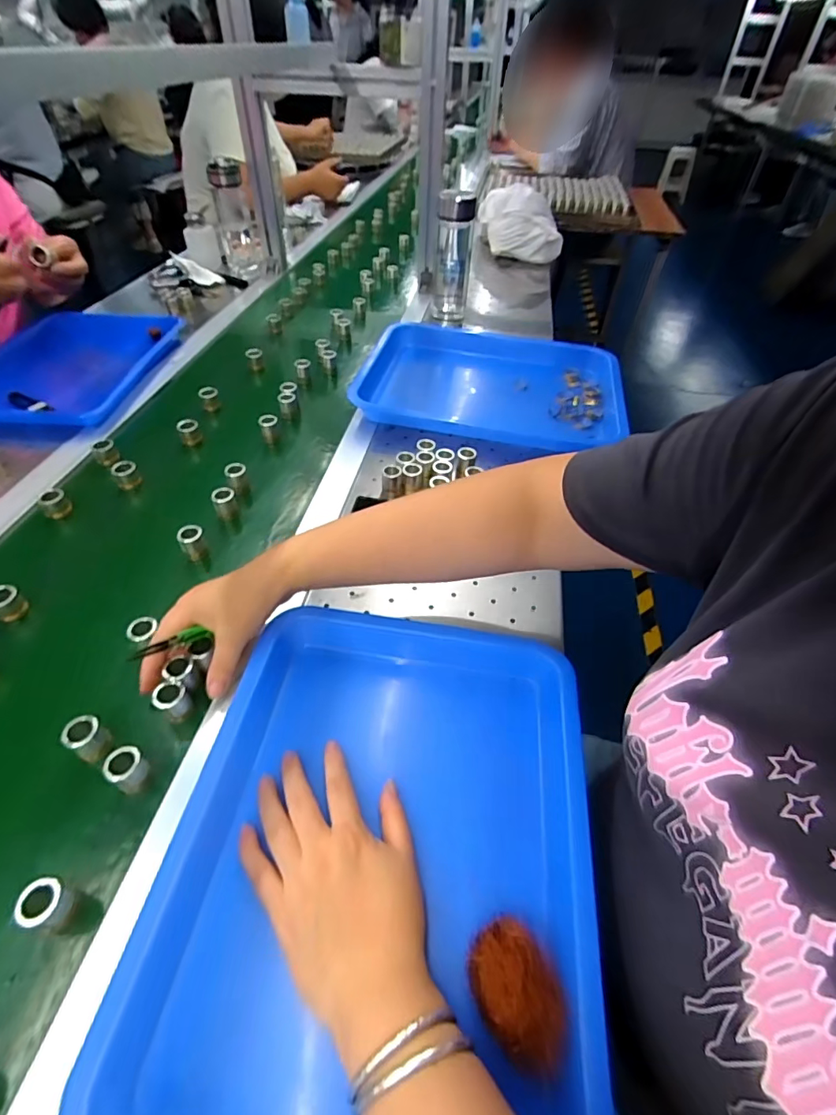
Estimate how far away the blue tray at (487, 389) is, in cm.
76.0
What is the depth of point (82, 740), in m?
0.357
